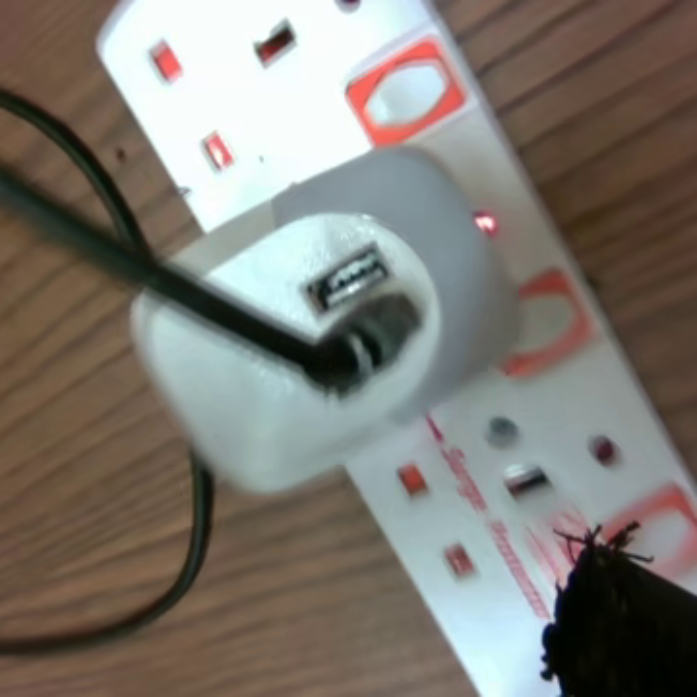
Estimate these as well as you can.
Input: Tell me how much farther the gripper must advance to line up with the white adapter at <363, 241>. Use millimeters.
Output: 28mm.
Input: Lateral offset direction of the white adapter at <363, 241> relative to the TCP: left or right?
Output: Right.
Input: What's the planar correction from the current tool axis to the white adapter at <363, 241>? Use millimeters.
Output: Right: 16mm; up: 44mm.
